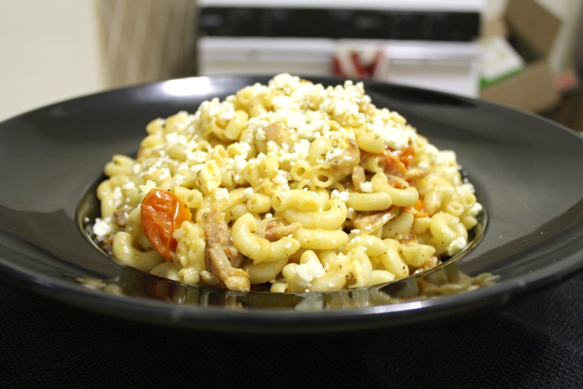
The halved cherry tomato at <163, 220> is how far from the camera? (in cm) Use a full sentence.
Seen from the camera, the halved cherry tomato at <163, 220> lies at a depth of 31.1 centimeters.

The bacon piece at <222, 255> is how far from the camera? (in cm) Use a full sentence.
Seen from the camera, the bacon piece at <222, 255> lies at a depth of 29.2 centimeters.

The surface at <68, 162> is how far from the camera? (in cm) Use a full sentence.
Seen from the camera, the surface at <68, 162> lies at a depth of 36.9 centimeters.

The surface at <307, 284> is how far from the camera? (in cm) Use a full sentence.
Seen from the camera, the surface at <307, 284> lies at a depth of 28.6 centimeters.

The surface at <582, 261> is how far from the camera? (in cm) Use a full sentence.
Seen from the camera, the surface at <582, 261> lies at a depth of 25.5 centimeters.

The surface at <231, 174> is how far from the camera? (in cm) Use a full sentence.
Seen from the camera, the surface at <231, 174> lies at a depth of 32.9 centimeters.

